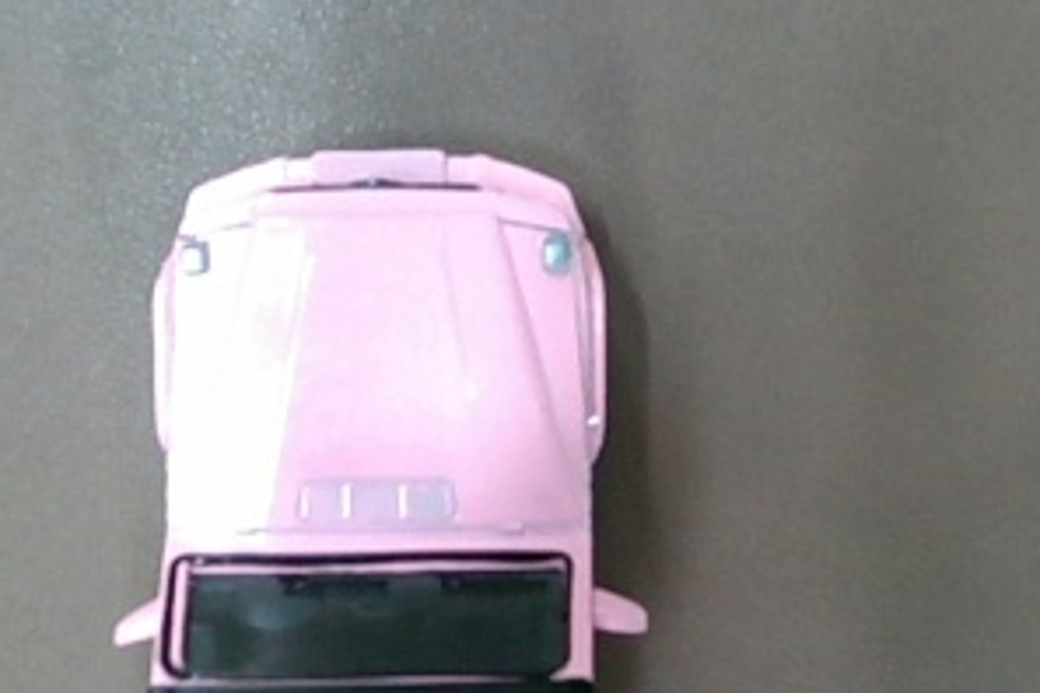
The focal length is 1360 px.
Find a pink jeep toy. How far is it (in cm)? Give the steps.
Position in the image: (372, 316)
Edge pixels: (377, 151), (382, 676)
Size in the image = sqrt((382 - 377)^2 + (676 - 151)^2) = 525 px
Physical size ≈ 6.0 cm
Distance from the camera = focal length * physical size / size in the image = 1360 * 6.0 / 525 = 15.5 cm
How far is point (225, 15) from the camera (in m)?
0.174
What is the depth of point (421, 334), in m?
0.147
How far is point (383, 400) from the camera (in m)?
0.146
